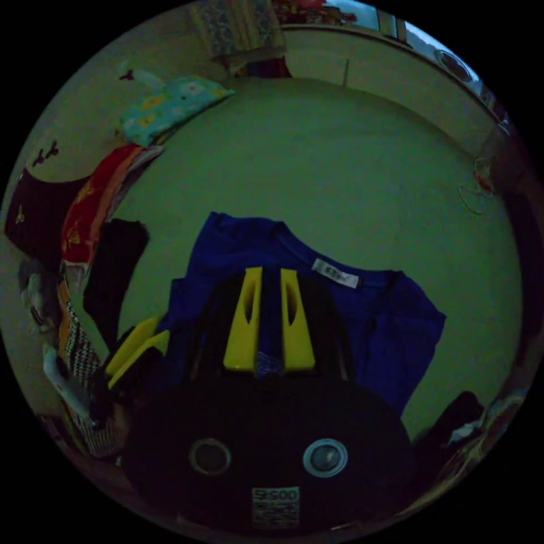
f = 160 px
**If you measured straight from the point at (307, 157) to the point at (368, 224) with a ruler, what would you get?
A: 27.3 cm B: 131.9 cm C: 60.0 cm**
A: 27.3 cm

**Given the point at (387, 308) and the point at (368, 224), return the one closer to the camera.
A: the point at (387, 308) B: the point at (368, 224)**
A: the point at (387, 308)

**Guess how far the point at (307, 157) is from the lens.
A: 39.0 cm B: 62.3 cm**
A: 39.0 cm

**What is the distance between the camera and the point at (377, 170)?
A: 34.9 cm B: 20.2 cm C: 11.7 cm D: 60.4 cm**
A: 34.9 cm

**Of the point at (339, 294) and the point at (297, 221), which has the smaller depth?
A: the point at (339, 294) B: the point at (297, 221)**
A: the point at (339, 294)

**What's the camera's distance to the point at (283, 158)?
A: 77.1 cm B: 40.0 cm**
B: 40.0 cm

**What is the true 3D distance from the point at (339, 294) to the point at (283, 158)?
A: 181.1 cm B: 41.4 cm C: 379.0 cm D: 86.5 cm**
B: 41.4 cm

